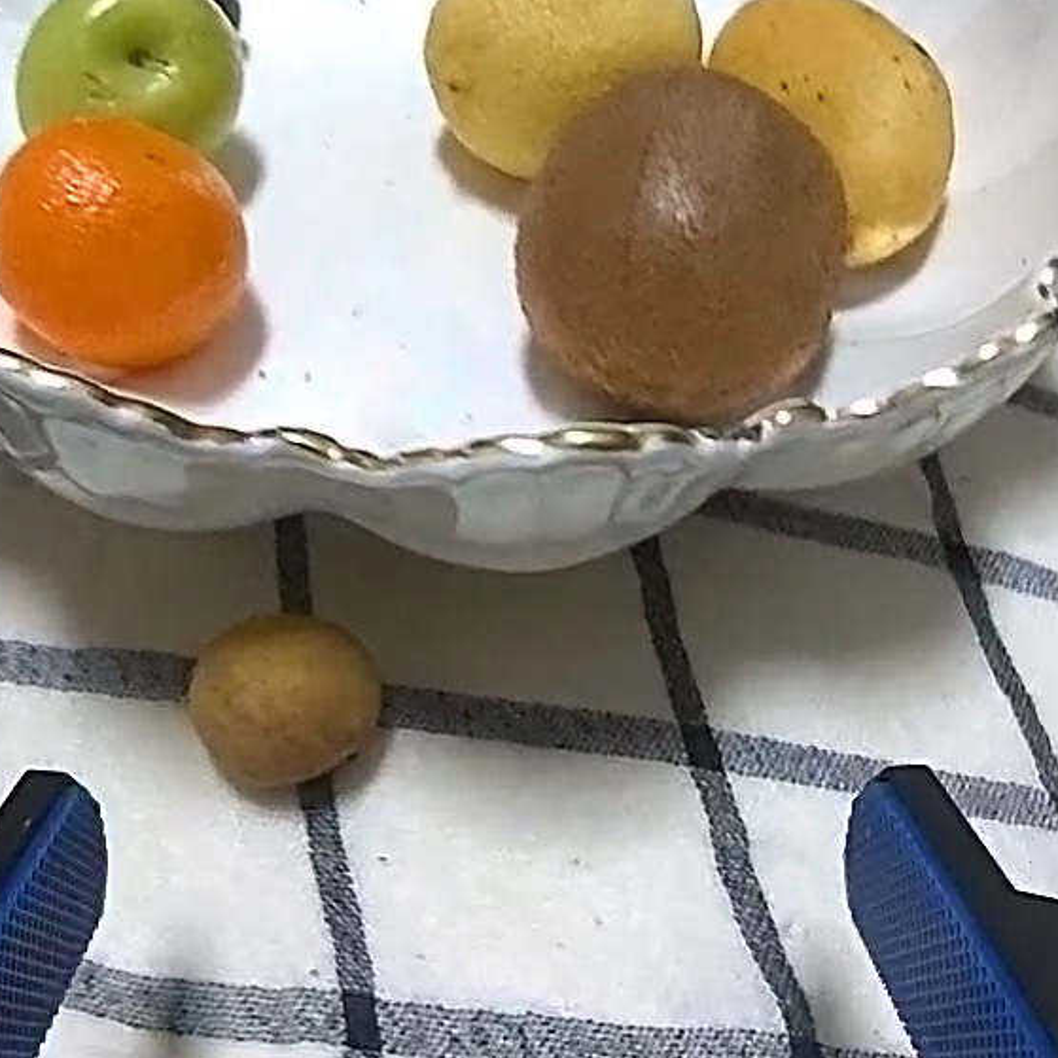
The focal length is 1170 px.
- I need the brown kiwi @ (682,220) at the white scalloped bowl @ (377,383). Do I move it left or right in the picture?
- Left
- In the photo, is the white scalloped bowl @ (377,383) right or left of the mandarin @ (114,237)?
- Right
- Relative to the photo, should the white scalloped bowl @ (377,383) be pushed down or up so it arrives at the brown kiwi?
- Up
